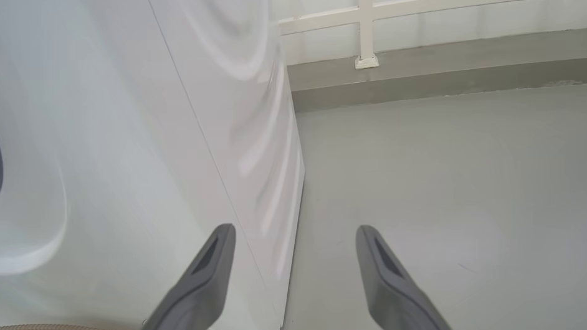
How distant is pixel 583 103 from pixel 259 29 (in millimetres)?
838

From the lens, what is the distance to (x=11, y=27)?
0.16 metres

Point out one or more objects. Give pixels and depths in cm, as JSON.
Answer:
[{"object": "white railing", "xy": [367, 17], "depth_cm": 97.5}]

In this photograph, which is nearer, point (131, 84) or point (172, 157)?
point (131, 84)

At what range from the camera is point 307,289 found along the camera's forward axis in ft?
1.57

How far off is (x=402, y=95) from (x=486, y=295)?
656 millimetres

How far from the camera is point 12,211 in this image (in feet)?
0.91

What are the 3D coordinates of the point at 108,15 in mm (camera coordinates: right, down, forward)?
(-92, -74, 159)

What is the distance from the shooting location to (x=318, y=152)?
80.3cm

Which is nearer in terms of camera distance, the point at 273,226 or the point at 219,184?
the point at 219,184

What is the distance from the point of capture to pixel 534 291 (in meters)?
0.41

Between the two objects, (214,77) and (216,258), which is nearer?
(216,258)

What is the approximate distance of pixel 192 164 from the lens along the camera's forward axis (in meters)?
0.22

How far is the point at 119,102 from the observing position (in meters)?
0.18

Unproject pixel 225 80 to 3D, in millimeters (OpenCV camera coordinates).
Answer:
(-64, -78, 299)

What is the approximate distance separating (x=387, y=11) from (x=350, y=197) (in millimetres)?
628

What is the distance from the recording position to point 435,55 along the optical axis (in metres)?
1.02

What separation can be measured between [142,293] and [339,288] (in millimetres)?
295
